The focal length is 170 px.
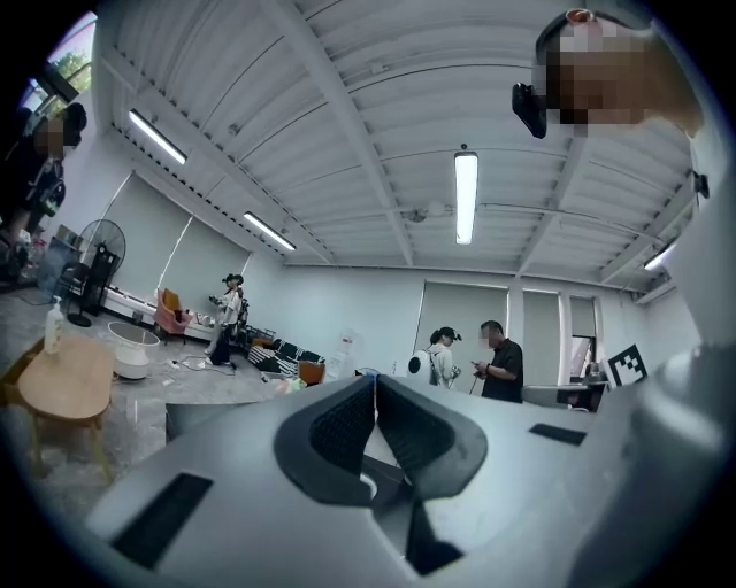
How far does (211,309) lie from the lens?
3174 millimetres

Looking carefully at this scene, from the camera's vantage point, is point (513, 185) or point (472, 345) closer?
point (513, 185)

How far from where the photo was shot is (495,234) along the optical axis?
6.927ft

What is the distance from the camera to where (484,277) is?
9.413ft

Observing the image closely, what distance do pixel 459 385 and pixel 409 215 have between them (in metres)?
2.69

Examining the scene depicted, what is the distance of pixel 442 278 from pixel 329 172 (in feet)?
8.41

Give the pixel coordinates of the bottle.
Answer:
(52, 327)

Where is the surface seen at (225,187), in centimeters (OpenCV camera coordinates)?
(-254.4, -182.6, 224.5)

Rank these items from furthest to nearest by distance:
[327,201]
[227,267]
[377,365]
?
[227,267], [377,365], [327,201]

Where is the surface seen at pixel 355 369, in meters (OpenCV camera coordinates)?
(-0.281, 1.450, 3.058)

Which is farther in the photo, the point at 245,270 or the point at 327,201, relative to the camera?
the point at 245,270

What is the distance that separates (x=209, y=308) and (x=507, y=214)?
576.6cm

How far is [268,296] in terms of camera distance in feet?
14.68

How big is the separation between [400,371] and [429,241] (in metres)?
2.25

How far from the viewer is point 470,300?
2881 mm

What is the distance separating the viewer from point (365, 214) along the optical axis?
92.27 inches

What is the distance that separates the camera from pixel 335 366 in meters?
2.88

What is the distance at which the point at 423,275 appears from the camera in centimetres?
329.0
